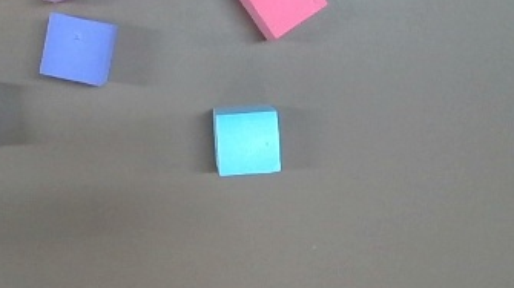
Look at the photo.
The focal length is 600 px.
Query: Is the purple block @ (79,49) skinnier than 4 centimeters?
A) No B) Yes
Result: A
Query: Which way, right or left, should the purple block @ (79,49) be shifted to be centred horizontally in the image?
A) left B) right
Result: B
